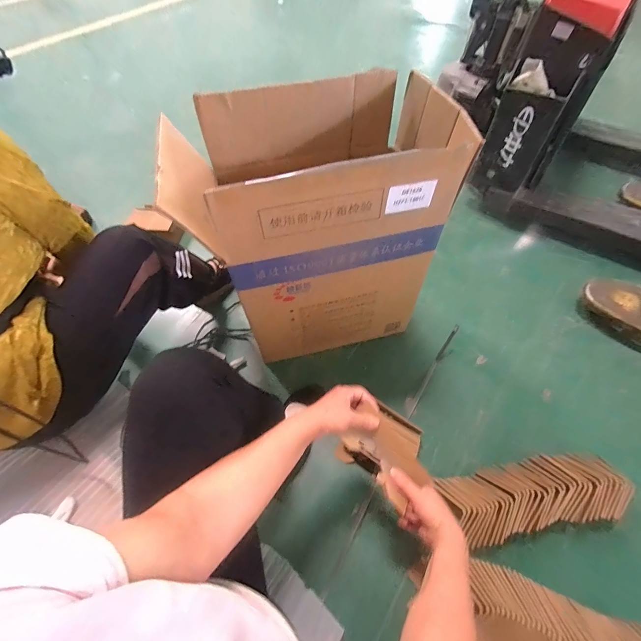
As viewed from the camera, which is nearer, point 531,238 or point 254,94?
point 254,94

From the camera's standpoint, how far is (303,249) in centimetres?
55.3

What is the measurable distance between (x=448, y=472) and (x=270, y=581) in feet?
1.366

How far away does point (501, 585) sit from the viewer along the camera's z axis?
551mm

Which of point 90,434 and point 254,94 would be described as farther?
point 90,434

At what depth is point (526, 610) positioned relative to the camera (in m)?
0.528

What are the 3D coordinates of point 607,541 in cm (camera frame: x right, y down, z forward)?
(56.5, 43.5, 62.5)

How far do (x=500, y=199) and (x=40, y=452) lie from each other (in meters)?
1.457

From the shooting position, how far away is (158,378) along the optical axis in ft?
1.280

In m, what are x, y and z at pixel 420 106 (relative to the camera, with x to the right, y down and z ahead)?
(0.193, -0.414, 0.615)

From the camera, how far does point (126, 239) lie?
0.575m

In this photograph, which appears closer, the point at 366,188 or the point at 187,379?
the point at 187,379

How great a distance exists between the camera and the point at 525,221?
1.101 metres

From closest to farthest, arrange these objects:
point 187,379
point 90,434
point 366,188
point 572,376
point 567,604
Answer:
1. point 187,379
2. point 366,188
3. point 567,604
4. point 90,434
5. point 572,376

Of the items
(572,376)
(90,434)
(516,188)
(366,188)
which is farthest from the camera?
(516,188)

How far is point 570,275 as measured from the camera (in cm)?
97.7

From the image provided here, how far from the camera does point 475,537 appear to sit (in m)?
0.591

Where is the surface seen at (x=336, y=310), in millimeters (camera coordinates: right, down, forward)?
(36, -23, 724)

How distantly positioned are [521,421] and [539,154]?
0.828 meters

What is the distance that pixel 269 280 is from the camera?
592 millimetres

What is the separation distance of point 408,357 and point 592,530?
0.492m

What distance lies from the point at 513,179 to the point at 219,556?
1270mm

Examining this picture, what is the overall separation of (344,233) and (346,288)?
15.2 cm
